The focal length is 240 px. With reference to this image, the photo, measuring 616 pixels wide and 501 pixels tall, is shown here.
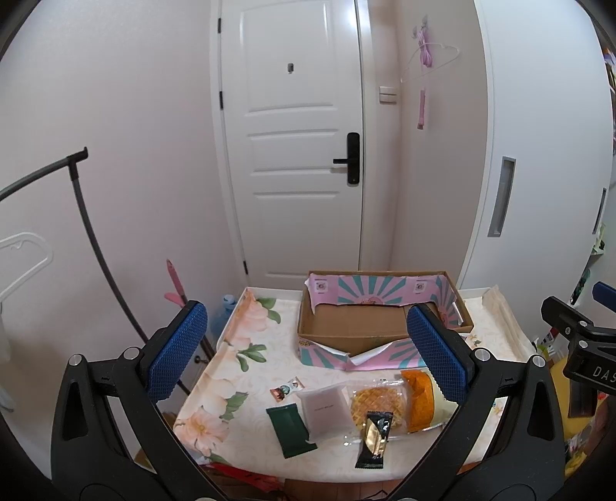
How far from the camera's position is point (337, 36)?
0.856m

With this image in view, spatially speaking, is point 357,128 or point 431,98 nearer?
point 431,98

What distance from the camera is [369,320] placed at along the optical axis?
0.482 metres

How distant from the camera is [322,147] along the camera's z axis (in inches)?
45.35

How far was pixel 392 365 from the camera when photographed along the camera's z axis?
0.368m

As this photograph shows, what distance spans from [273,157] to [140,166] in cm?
69.7

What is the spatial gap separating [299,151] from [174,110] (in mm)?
655

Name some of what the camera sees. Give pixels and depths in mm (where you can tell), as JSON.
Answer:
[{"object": "white door", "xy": [296, 147], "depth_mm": 1168}, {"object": "black-gold bar", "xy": [374, 432], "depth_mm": 247}, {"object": "dark green packet", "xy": [290, 430], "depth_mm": 276}, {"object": "floral-cloth table", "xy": [246, 347], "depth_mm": 439}, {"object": "empty open cardboard box", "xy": [359, 323], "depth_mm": 476}, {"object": "black clothes rack pole", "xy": [92, 239]}]

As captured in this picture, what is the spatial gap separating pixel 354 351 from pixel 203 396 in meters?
0.283

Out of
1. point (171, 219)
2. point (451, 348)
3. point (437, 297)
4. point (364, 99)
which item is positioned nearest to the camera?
point (451, 348)

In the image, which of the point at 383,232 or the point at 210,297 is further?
the point at 383,232

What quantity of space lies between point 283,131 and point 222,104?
382 mm

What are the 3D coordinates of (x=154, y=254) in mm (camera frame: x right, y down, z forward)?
(-592, 69, 783)

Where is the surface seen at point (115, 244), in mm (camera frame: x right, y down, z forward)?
(-619, 26, 579)

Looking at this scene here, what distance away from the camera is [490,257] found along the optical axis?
0.475 metres

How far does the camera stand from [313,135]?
1.128 metres

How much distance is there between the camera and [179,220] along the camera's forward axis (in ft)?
3.075

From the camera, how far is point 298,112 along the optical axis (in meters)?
1.083
